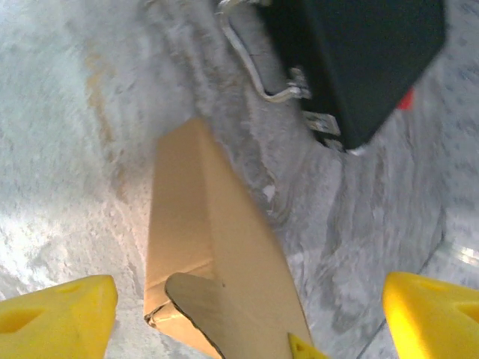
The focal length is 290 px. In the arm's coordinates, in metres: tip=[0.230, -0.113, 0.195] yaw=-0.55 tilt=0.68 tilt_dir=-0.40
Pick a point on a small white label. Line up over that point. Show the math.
Small white label: at (325, 123)
Spot straight below the gripper: (101, 164)
Error right in the picture ≈ 0.211 m
Error up in the picture ≈ 0.014 m
Picture right, in the arm's axes = (cos(yaw), sin(yaw)) = (cos(-0.55), sin(-0.55)) = (0.853, -0.523)
Picture up, in the arm's axes = (-sin(yaw), cos(yaw)) = (0.523, 0.853)
Move = error right × picture right + error up × picture up = 0.211 × (0.853, -0.523) + 0.014 × (0.523, 0.853) = (0.187, -0.098) m
Target = tip + move = (0.230, -0.113) + (0.187, -0.098) = (0.417, -0.211) m
Distance to move = √(0.187² + (-0.098)²) = 0.211 m
Lined up before the move (within 0.02 m)? 0.211 ≥ 0.02, so no
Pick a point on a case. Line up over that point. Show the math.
Case: at (359, 60)
Spot straight below the gripper: (101, 164)
Error right in the picture ≈ 0.220 m
Error up in the picture ≈ 0.075 m
Picture right, in the arm's axes = (cos(yaw), sin(yaw)) = (cos(-0.55), sin(-0.55)) = (0.853, -0.523)
Picture up, in the arm's axes = (-sin(yaw), cos(yaw)) = (0.523, 0.853)
Move = error right × picture right + error up × picture up = 0.220 × (0.853, -0.523) + 0.075 × (0.523, 0.853) = (0.227, -0.051) m
Target = tip + move = (0.230, -0.113) + (0.227, -0.051) = (0.457, -0.164) m
Distance to move = √(0.227² + (-0.051)²) = 0.233 m
Lined up before the move (within 0.02 m)? 0.233 ≥ 0.02, so no
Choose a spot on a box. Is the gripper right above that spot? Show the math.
Box: at (218, 247)
Spot straight below the gripper: (101, 164)
Error right in the picture ≈ 0.020 m
Error up in the picture ≈ -0.016 m
Picture right, in the arm's axes = (cos(yaw), sin(yaw)) = (cos(-0.55), sin(-0.55)) = (0.853, -0.523)
Picture up, in the arm's axes = (-sin(yaw), cos(yaw)) = (0.523, 0.853)
Move = error right × picture right + error up × picture up = 0.020 × (0.853, -0.523) + (-0.016) × (0.523, 0.853) = (0.009, -0.024) m
Target = tip + move = (0.230, -0.113) + (0.009, -0.024) = (0.239, -0.137) m
Distance to move = √(0.009² + (-0.024)²) = 0.026 m
Lined up (within 0.02 m)? 0.026 ≥ 0.02, so no
